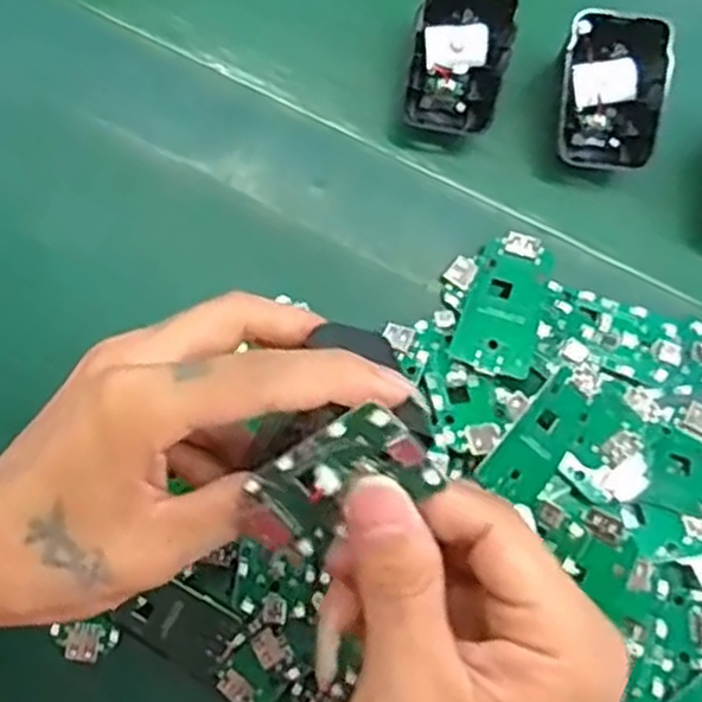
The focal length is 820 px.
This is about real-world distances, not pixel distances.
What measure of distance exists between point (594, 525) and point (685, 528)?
1.49 inches

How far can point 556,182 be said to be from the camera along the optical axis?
1.356 feet

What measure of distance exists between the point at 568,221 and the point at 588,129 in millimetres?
44

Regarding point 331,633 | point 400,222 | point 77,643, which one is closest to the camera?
point 331,633

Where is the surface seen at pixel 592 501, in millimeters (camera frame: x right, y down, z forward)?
(93, 57, 364)

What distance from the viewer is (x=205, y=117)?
15.34 inches

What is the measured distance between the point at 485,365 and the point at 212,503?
0.15 metres

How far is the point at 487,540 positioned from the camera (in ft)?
0.80

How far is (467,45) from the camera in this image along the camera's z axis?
1.267 ft

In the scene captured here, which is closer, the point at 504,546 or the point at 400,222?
the point at 504,546

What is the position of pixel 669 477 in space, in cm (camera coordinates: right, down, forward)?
(12.5, 4.8, 37.4)

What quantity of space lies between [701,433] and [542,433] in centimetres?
7.5

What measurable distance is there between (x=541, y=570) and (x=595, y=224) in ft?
0.72

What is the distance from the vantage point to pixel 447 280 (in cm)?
37.6

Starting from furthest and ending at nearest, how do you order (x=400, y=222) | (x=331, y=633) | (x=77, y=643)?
(x=400, y=222)
(x=77, y=643)
(x=331, y=633)

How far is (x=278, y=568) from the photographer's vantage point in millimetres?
340

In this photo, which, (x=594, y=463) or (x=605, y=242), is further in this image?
(x=605, y=242)

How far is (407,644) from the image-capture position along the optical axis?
0.23 metres

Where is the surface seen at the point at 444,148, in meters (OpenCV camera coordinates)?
(0.045, -0.103, 0.415)

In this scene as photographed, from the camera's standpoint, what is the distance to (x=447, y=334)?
371 mm

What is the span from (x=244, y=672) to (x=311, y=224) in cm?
19.0

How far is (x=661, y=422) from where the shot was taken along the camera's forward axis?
383 mm

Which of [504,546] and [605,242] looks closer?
[504,546]
